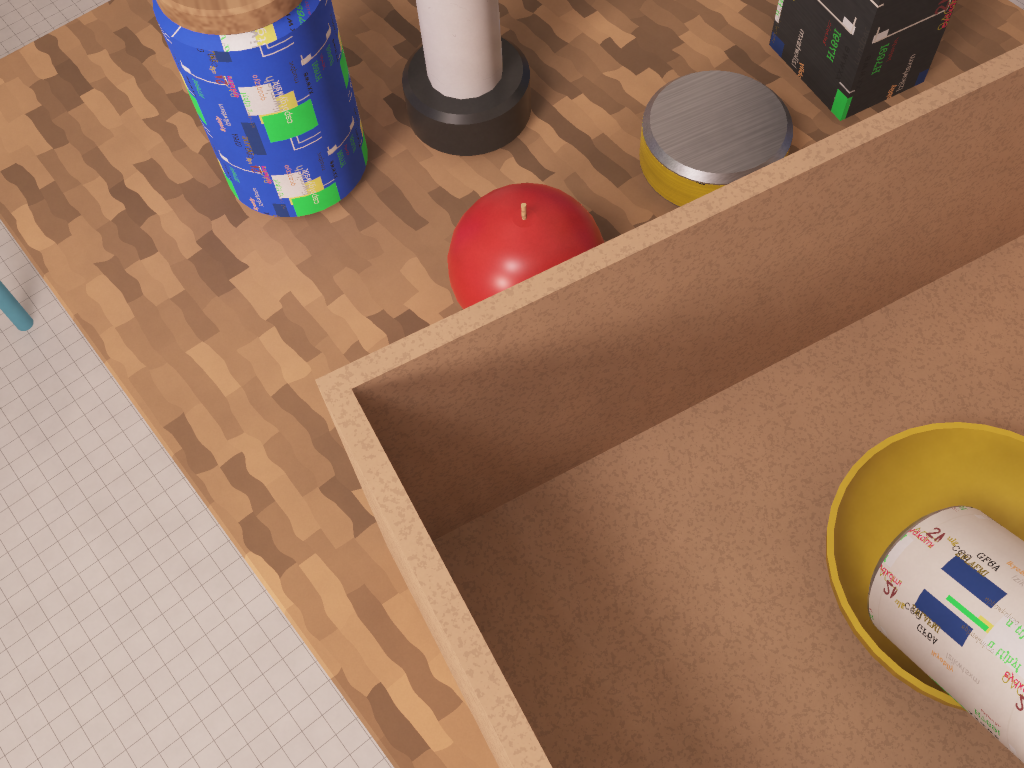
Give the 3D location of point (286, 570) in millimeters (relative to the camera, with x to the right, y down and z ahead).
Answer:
(-110, 91, 512)

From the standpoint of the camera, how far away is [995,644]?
38.0 centimetres

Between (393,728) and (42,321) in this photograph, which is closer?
(393,728)

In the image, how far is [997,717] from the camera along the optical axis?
38.0 cm

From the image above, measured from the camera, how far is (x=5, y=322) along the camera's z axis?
1730 mm

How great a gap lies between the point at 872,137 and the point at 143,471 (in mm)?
1390

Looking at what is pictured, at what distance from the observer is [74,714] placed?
4.651ft

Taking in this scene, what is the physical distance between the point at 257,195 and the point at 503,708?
1.242 ft

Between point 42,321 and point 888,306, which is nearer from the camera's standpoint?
point 888,306

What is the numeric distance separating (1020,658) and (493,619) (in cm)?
22.5

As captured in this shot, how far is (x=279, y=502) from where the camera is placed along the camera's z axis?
53.0 cm

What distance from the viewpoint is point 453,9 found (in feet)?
1.808

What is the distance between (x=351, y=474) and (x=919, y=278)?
317mm

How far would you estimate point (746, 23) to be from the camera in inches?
26.62

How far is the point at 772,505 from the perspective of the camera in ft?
1.687

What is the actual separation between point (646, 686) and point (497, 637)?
72 millimetres

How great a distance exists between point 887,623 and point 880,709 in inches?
2.41

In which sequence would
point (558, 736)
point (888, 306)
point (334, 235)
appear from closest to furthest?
point (558, 736)
point (888, 306)
point (334, 235)

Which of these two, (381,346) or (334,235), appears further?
(334,235)

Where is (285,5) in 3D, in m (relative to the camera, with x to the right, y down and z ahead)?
(-0.107, -0.178, 0.494)

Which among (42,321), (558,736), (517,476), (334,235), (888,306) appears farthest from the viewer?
(42,321)

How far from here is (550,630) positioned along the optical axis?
1.606 feet

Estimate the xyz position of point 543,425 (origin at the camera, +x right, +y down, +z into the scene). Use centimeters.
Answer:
(1.4, 1.9, 46.9)
